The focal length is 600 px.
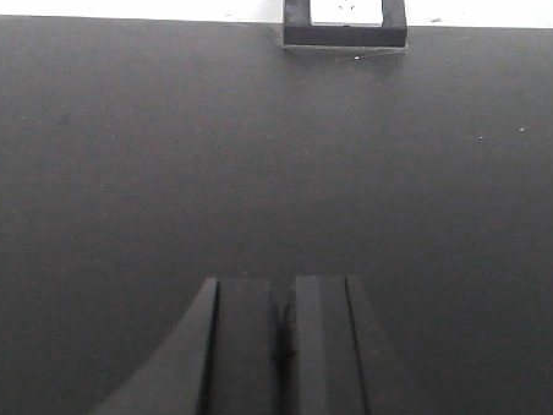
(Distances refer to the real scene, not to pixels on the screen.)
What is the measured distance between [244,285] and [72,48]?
24.22 inches

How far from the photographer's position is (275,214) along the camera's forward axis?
0.402m

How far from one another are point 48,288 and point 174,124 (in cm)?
20.8

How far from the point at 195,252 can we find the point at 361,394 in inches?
11.36

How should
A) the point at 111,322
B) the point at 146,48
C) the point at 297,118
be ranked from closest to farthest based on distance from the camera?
the point at 111,322 < the point at 297,118 < the point at 146,48

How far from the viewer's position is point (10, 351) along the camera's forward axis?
0.302 meters

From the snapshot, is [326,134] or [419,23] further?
[419,23]

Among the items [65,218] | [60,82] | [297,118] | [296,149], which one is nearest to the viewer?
[65,218]

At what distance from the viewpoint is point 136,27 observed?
2.398 feet

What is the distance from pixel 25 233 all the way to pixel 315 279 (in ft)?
1.024

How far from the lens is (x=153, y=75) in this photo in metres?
0.601

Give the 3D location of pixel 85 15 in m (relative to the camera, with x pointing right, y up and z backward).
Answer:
(-0.244, 0.245, -0.763)

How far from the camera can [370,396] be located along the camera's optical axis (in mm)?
86

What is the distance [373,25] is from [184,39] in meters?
0.223

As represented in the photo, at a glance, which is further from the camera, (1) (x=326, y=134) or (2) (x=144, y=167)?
(1) (x=326, y=134)

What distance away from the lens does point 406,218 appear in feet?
1.320

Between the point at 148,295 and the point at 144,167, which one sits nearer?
the point at 148,295

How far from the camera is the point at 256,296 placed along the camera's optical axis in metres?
0.110

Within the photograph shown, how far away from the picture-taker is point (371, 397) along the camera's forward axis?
0.085m

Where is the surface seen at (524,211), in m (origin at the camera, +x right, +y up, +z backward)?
(0.168, -0.002, -0.412)

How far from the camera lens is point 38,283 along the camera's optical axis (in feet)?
1.123

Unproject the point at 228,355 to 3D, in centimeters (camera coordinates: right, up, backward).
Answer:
(-0.8, -2.3, -9.6)

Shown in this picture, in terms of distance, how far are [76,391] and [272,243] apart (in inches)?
5.60
